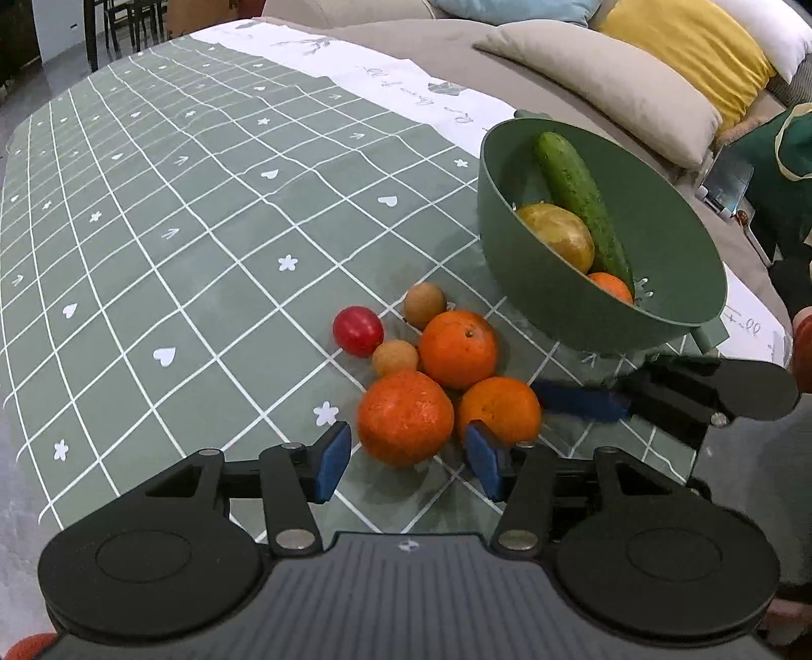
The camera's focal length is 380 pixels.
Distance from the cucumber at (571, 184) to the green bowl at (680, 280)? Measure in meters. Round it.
0.12 meters
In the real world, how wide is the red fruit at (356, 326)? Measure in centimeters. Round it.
3 centimeters
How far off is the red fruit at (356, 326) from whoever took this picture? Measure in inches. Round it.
8 inches
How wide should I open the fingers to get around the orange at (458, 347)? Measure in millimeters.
41 millimeters
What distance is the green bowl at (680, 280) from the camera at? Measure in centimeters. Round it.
24 centimeters
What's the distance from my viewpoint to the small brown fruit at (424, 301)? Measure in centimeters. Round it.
21 centimeters
